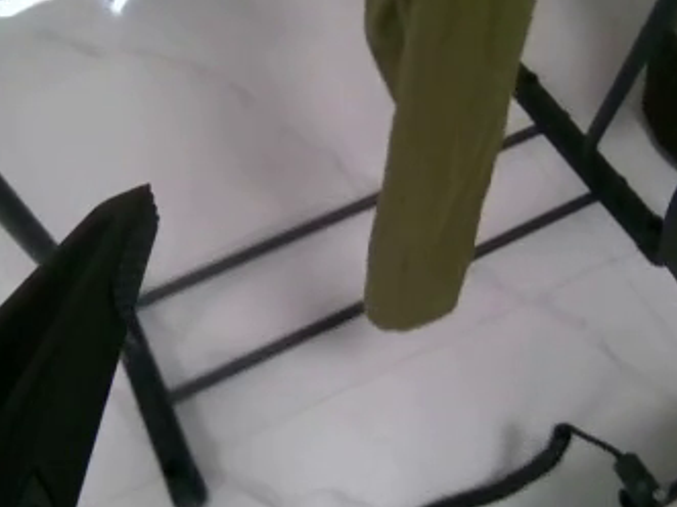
Which is closer: the point at (313, 364), the point at (585, 84)?
the point at (313, 364)
Which sits closer to the camera, the point at (565, 430) or the point at (334, 123), in this frame?
the point at (565, 430)
How far back from the lens is the point at (244, 68)?
approximately 112 cm
Estimate depth: the point at (127, 158).
approximately 103 cm
How far is the point at (127, 158) located from the point at (313, 364)?
approximately 44 cm
Taking 200 cm as the threshold, is the point at (209, 39) beyond it from the camera?
no
